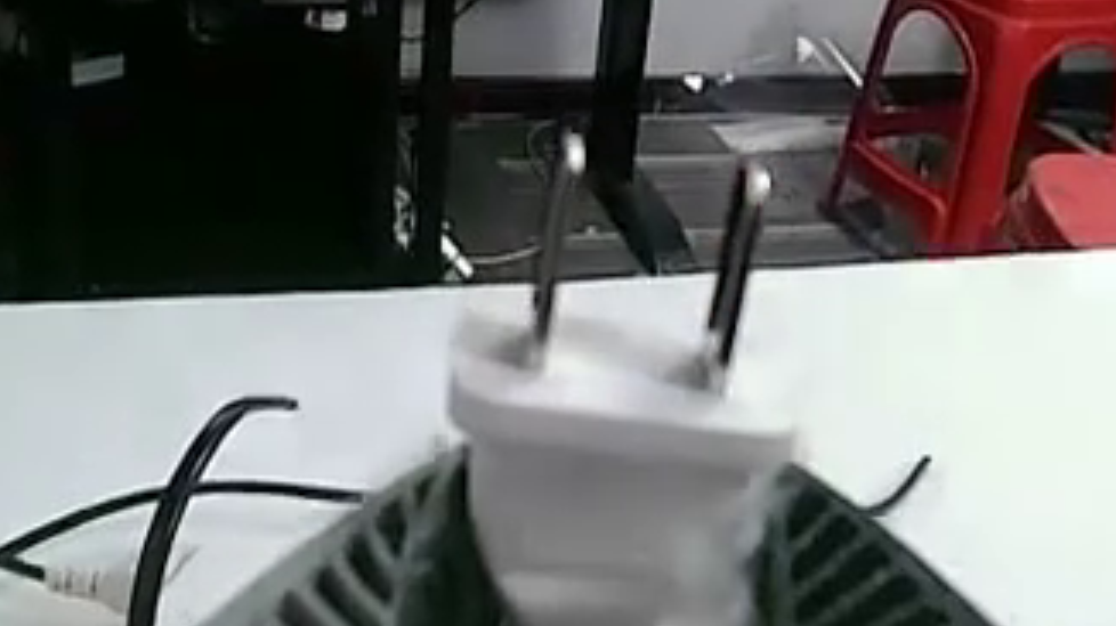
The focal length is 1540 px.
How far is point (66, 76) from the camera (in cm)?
143.5
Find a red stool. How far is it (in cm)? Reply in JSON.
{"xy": [1080, 203], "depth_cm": 150.0}
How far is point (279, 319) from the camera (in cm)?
54.7
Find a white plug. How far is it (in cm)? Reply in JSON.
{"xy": [621, 446], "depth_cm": 11.1}
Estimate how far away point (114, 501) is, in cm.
44.4
